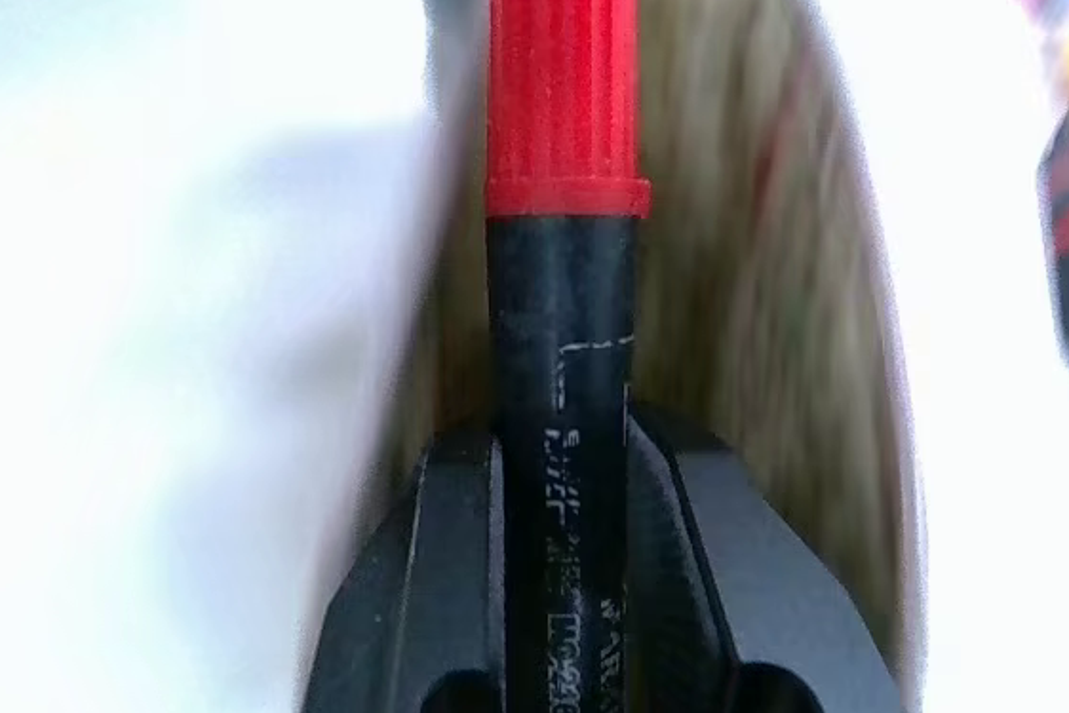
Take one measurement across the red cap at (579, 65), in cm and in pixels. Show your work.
True span ≈ 1.7 cm
Edges: (489, 65), (636, 65)
Span in the image = 636 − 489 = 147 px
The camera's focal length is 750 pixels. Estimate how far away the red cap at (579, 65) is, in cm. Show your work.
Distance = focal length × true span ÷ span in the image = 750 × 1.7 ÷ 147 = 8.7 cm
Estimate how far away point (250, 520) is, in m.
0.162
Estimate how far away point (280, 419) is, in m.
0.175
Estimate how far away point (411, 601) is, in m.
0.063
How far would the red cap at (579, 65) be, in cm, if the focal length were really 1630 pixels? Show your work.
Distance = focal length × true span ÷ span in the image = 1630 × 1.7 ÷ 147 = 18.9 cm
